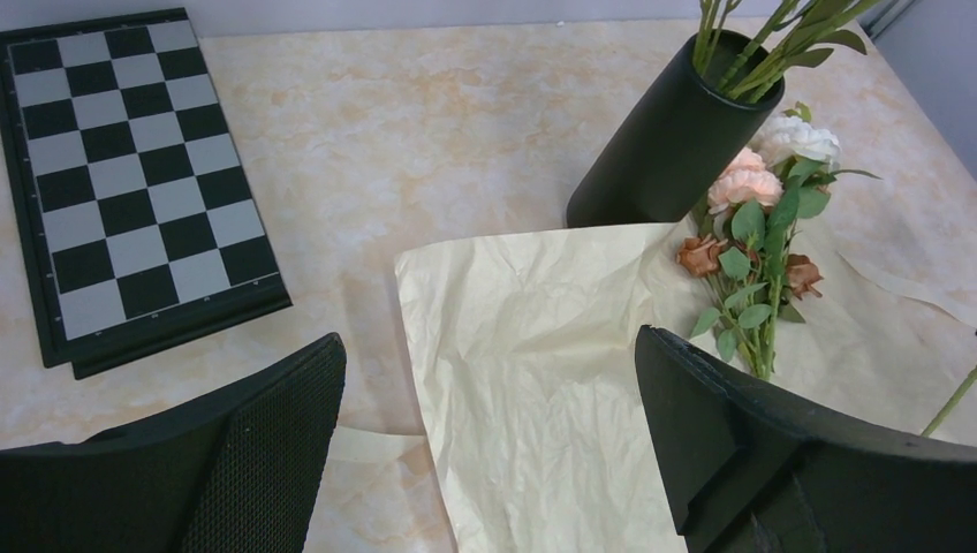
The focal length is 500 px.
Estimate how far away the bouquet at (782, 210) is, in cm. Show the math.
Physical size ≈ 24.0 cm
Opposite edges: (709, 330), (831, 133)
Size in the image = √((831 − 709)² + (330 − 133)²) = 232 px
Distance from the camera = focal length × physical size / size in the image = 500 × 24.0 / 232 = 51.7 cm
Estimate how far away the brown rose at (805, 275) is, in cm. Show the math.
Physical size ≈ 3.7 cm
Opposite edges: (805, 256), (805, 293)
Size in the image = 293 − 256 = 37 px
Distance from the camera = focal length × physical size / size in the image = 500 × 3.7 / 37 = 50.0 cm
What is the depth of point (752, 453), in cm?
8.3
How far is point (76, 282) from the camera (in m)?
0.355
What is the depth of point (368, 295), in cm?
43.3
